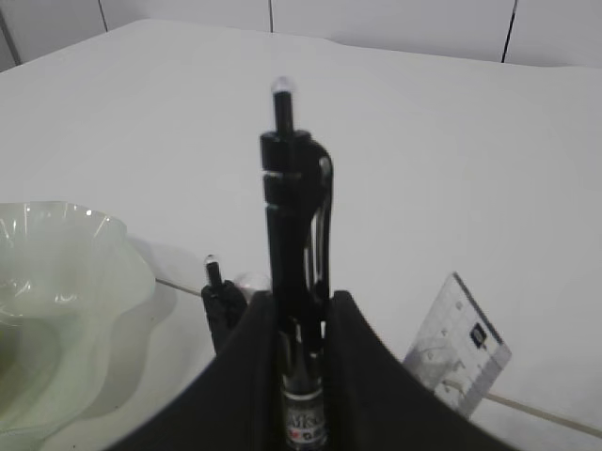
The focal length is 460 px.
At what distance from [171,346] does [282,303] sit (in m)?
0.217

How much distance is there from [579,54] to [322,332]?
2.308ft

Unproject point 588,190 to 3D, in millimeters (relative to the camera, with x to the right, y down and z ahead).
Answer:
(256, -16, 418)

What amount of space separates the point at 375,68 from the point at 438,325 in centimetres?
60.0

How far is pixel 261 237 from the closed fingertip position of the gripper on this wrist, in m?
0.263

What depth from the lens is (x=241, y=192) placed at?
0.435 meters

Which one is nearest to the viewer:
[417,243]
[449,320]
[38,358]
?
[449,320]

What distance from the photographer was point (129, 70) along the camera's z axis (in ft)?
2.304

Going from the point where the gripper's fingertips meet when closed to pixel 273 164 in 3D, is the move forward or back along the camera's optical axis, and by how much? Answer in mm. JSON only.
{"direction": "back", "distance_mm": 24}

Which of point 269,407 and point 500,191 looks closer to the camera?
point 269,407

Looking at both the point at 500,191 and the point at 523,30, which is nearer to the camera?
the point at 500,191

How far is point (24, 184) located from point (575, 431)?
1.603 feet

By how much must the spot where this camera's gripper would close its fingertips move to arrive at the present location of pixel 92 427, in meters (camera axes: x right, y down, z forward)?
(-0.114, 0.095, 0.133)

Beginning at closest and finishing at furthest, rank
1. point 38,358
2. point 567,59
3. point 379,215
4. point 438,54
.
point 38,358, point 379,215, point 567,59, point 438,54

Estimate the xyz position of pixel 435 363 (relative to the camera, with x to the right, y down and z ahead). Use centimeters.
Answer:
(3.8, 4.4, 13.2)

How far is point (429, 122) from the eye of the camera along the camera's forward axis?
537mm

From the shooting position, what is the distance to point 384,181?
442mm

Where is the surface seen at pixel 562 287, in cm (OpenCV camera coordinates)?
(18.2, 5.6, 32.5)

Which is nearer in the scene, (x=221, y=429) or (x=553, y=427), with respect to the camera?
(x=221, y=429)

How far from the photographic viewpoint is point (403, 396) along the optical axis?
73mm

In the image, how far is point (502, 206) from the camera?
404 millimetres

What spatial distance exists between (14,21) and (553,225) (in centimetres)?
123.9

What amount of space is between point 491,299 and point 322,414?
23.8cm

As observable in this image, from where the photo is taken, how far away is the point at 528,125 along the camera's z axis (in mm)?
522

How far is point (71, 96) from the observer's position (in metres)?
0.633

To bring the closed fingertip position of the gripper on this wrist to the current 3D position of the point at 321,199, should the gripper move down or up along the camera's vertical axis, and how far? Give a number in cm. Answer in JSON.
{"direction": "up", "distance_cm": 2.7}

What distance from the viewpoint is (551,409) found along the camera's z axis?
0.833ft
